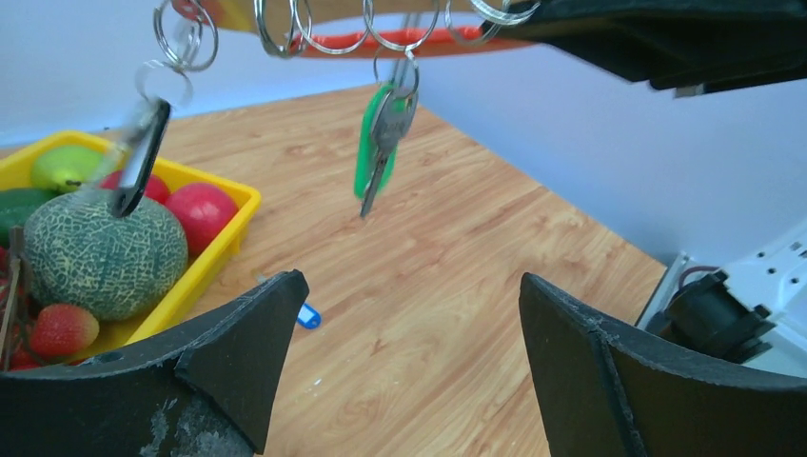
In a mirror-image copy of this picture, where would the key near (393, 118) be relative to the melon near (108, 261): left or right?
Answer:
left
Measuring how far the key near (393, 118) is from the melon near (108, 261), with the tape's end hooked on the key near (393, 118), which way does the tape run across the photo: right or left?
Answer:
left
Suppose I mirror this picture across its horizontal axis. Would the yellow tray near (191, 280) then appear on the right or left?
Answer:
left
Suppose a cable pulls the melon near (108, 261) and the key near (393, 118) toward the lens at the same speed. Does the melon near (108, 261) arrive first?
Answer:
no
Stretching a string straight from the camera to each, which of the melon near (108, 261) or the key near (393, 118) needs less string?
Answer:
the key
